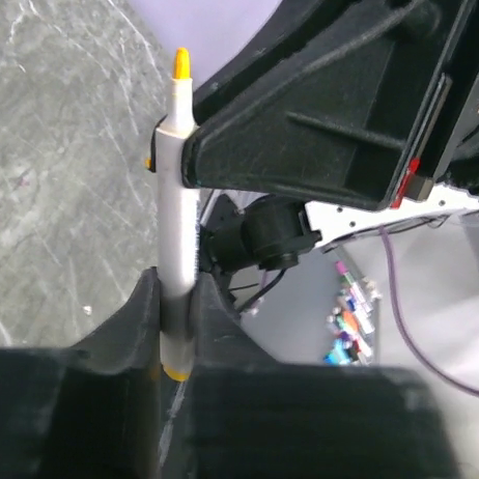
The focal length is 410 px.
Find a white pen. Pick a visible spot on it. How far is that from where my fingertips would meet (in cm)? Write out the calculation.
Where the fingertips would meet: pixel (183, 281), depth ≈ 14.9 cm
White pen: pixel (176, 199), depth ≈ 11.1 cm
Ahead = object depth - fingertip depth = 11.1 - 14.9 = -3.8 cm
Right of the fingertips ≈ 0.0 cm
Down from the fingertips ≈ -2.7 cm
Total distance = sqrt(ahead^2 + right^2 + down^2) = sqrt((-3.8)^2 + 0.0^2 + (-2.7)^2) = 4.7 cm
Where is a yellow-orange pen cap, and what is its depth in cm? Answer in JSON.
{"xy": [181, 64], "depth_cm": 9.9}
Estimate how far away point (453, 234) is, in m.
0.889
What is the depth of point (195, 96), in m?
0.120
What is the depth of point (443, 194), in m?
0.436
